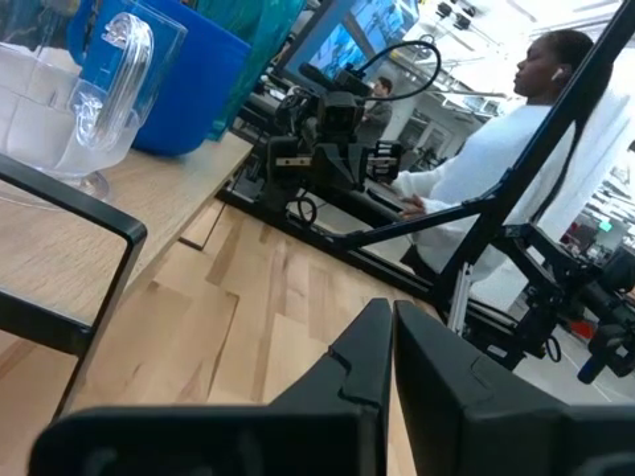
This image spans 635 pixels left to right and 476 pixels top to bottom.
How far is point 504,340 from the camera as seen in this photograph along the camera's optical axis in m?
0.923

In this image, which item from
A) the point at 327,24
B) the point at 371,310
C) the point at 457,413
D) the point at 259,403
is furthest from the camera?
the point at 327,24

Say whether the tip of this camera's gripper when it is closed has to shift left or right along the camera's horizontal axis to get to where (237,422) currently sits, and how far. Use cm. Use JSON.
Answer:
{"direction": "left", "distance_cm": 2.6}

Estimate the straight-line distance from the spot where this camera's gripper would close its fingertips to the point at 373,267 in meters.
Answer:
0.732

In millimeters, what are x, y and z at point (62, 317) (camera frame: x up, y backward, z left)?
(-25, -141, 80)

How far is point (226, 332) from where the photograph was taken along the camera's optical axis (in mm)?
426

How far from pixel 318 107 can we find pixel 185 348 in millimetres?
398

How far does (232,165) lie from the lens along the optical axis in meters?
0.382

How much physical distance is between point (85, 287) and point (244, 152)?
0.311 meters

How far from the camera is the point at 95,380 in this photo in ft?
1.028

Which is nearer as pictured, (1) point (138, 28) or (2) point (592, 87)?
(1) point (138, 28)

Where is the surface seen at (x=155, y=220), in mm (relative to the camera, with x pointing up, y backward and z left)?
(9, -232, 84)

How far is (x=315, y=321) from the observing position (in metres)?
0.537

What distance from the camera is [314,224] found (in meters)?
0.845

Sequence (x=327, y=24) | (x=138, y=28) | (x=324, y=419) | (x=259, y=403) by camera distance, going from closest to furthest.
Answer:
(x=324, y=419) < (x=138, y=28) < (x=259, y=403) < (x=327, y=24)

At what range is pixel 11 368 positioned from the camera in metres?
0.292

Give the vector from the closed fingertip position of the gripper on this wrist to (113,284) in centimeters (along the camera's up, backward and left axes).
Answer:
(0.6, -2.1, 7.9)

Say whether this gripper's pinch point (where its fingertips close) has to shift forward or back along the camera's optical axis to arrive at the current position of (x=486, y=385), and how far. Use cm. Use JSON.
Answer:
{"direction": "back", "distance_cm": 4.7}

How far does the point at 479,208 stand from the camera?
2.597ft

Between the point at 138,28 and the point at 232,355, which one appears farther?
the point at 232,355

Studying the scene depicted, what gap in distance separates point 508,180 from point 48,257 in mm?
768

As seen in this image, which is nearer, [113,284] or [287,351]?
[113,284]

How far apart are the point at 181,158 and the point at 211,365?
17.7 centimetres

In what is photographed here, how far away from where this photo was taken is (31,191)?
4.68 inches

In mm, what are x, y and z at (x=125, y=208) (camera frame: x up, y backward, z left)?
(15, -225, 97)

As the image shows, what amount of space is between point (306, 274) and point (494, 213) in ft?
1.298

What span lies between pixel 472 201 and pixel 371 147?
30.4 centimetres
